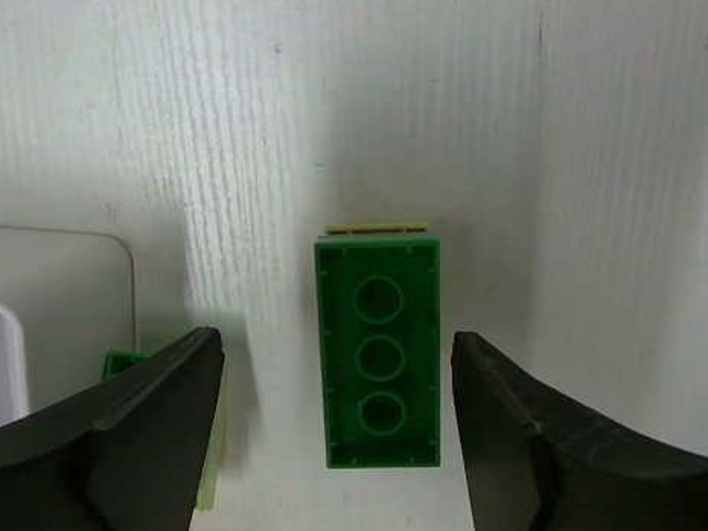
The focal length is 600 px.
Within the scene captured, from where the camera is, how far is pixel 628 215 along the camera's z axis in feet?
0.644

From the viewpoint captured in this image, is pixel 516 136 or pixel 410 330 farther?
pixel 516 136

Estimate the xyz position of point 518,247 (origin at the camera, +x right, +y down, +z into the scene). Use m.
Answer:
(0.055, -0.006, 0.201)

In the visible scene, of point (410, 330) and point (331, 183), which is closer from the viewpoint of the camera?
point (410, 330)

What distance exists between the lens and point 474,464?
122mm

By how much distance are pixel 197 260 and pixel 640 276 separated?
5.95 inches

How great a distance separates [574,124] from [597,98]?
1.0 centimetres

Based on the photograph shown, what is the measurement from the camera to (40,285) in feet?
0.500

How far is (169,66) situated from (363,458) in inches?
5.27

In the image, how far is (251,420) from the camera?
0.221 m

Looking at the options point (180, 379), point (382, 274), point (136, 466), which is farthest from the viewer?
point (382, 274)

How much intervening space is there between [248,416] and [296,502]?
4.1 cm

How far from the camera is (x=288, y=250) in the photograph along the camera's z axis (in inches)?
8.03

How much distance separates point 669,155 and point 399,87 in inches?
3.52

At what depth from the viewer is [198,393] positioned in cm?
13.2

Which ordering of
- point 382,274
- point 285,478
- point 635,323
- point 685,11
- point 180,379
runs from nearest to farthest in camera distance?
point 180,379 → point 382,274 → point 685,11 → point 635,323 → point 285,478

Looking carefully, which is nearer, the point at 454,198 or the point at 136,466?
the point at 136,466

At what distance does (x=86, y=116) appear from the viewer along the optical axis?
0.195 meters

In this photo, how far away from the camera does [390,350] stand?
160mm

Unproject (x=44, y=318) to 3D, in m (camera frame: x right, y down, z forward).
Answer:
(-0.078, 0.014, 0.150)

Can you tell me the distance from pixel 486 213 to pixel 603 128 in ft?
0.148

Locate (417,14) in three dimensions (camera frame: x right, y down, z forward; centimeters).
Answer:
(2.0, -7.7, 18.3)

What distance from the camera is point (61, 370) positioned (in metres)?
0.160
